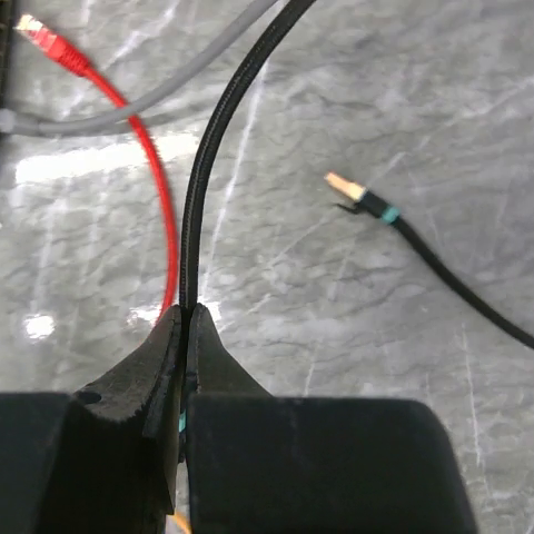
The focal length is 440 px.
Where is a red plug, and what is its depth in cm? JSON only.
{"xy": [57, 49], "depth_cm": 24.2}
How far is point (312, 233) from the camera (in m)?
0.248
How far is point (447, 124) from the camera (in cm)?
22.7
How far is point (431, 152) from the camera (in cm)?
23.0
